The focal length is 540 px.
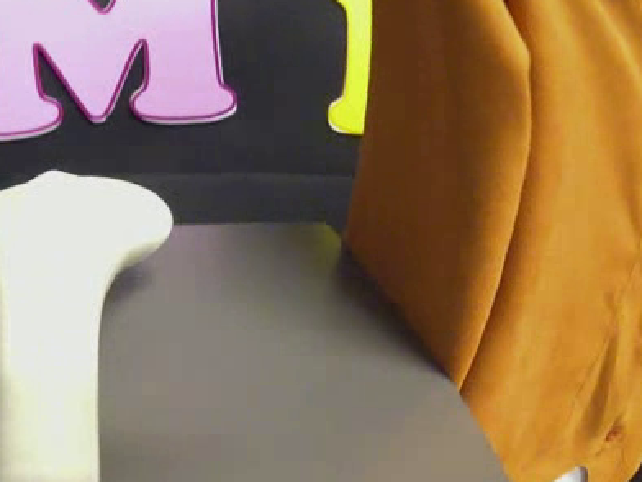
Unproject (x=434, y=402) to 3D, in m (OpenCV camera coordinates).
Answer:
(0.063, 0.085, 0.259)

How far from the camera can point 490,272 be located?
10.46 inches

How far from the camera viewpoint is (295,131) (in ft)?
2.70

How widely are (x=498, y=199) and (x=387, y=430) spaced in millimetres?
132

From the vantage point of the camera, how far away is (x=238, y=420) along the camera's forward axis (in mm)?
220

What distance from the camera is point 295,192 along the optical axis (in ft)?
2.87

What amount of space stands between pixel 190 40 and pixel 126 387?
23.58 inches

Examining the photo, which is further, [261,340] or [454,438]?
[261,340]

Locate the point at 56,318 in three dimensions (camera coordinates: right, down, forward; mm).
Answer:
(-91, 31, 168)

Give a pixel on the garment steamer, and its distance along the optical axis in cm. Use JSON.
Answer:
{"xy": [45, 382], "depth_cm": 14.3}

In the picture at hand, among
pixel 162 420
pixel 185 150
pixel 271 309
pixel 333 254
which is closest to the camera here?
pixel 162 420

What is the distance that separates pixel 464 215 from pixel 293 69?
0.59 m

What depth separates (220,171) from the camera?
0.79 m

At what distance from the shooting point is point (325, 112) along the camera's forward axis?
0.84 metres

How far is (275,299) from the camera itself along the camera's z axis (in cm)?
31.2

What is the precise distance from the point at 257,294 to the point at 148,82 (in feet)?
1.59

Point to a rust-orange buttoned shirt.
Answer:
[529,153]

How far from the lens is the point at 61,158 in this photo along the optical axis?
25.58 inches

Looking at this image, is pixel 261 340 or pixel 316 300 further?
pixel 316 300
